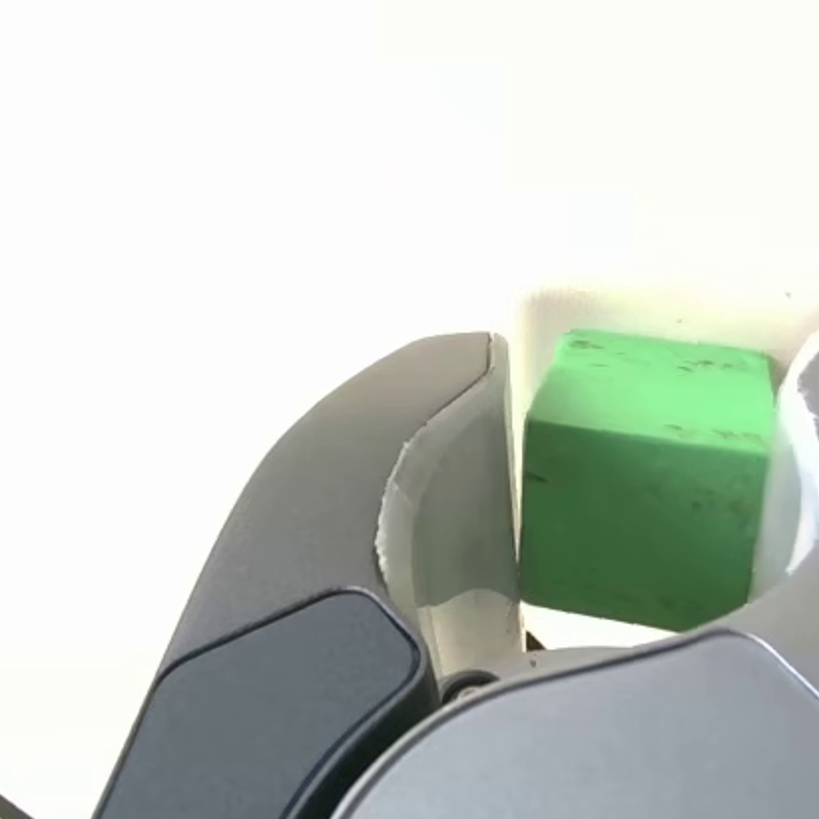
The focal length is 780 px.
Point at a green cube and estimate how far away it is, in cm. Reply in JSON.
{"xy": [646, 475], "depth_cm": 12.0}
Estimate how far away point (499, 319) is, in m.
0.16
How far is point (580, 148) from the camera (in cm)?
14.0
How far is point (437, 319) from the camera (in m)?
0.16
